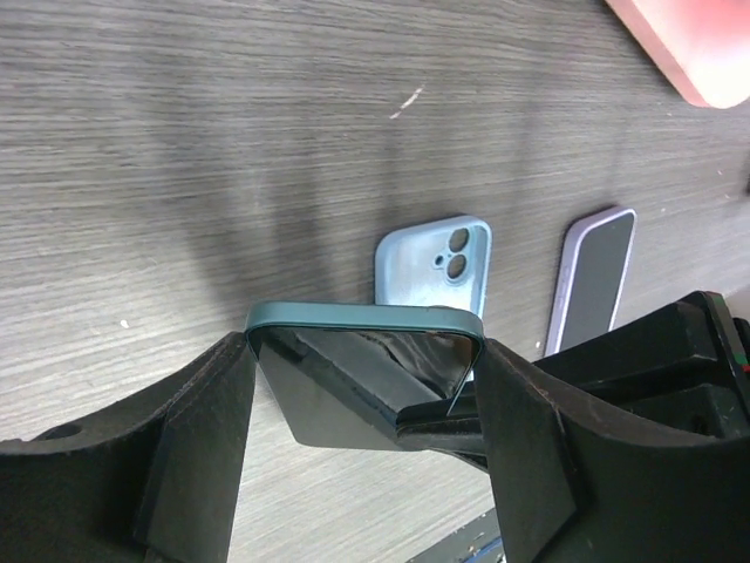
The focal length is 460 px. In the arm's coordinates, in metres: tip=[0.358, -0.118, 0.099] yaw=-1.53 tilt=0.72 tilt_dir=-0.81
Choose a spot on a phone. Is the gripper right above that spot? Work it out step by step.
Phone: at (430, 263)
Going straight down, the gripper lands at: (365, 340)
Gap right in the image ~ 0.095 m
Gap up in the image ~ -0.021 m (measured in the arm's xy plane; from this camera angle, the point appears above the landing spot)
Image right, in the arm's axes = (cos(yaw), sin(yaw)) = (cos(-1.53), sin(-1.53)) = (0.041, -0.999)
Image up, in the arm's axes = (-sin(yaw), cos(yaw)) = (0.999, 0.041)
Move = gap right * image right + gap up * image up = 0.095 * (0.041, -0.999) + (-0.021) * (0.999, 0.041) = (-0.017, -0.096) m
Goal = tip + move = (0.358, -0.118) + (-0.017, -0.096) = (0.341, -0.214) m
Distance to move = sqrt((-0.017)**2 + (-0.096)**2) = 0.097 m
Lined up (within 0.02 m)? 0.097 >= 0.02, so no
